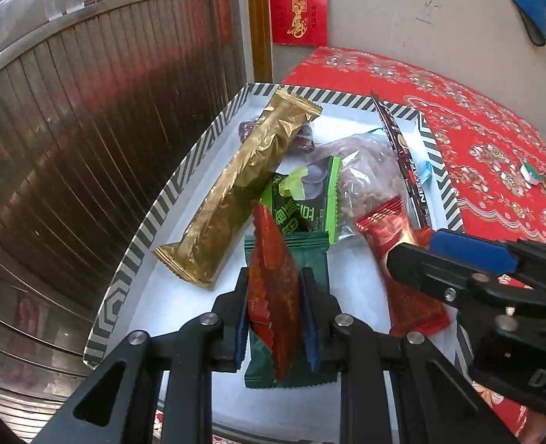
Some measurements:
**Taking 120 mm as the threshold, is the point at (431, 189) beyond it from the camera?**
yep

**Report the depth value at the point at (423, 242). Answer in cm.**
13.8

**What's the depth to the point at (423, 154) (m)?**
0.216

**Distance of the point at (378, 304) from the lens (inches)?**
5.6

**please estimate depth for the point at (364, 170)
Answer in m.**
0.156

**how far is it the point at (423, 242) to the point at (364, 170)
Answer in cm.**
6.6

